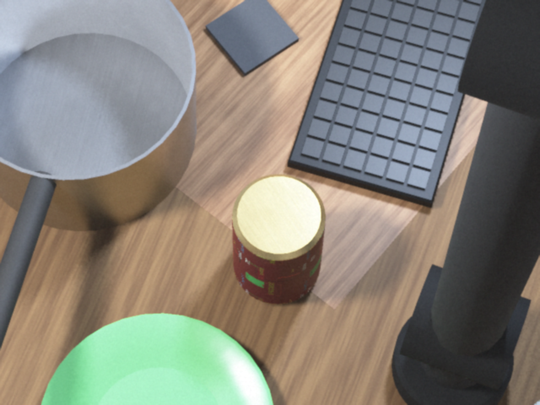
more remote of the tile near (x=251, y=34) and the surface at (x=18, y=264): the tile near (x=251, y=34)
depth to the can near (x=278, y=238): 4ft
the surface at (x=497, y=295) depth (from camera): 4ft
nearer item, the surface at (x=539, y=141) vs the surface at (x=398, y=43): the surface at (x=539, y=141)
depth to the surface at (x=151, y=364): 4ft
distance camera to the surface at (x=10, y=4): 5ft
